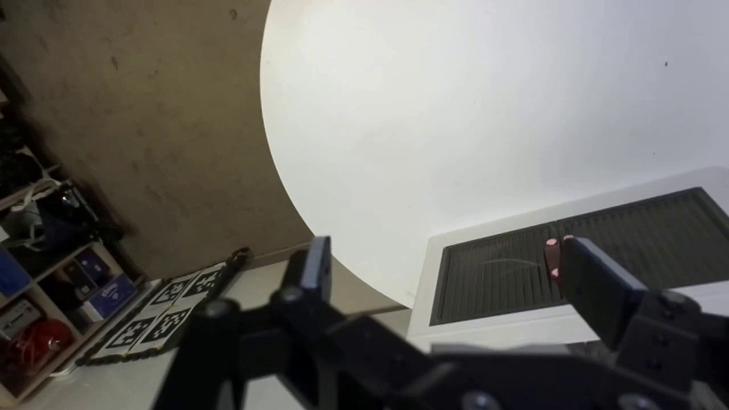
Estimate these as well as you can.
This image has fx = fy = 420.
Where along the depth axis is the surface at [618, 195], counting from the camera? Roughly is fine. About 0.69 meters from the camera.
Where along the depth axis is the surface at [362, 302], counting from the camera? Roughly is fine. About 1.30 meters from the camera.
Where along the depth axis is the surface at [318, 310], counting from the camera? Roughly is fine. About 0.11 meters from the camera.
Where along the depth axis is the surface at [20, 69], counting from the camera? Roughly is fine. About 1.84 meters from the camera.
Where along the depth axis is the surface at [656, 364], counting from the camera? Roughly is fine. About 0.09 meters from the camera.
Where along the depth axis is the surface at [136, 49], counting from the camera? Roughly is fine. About 1.63 meters from the camera.
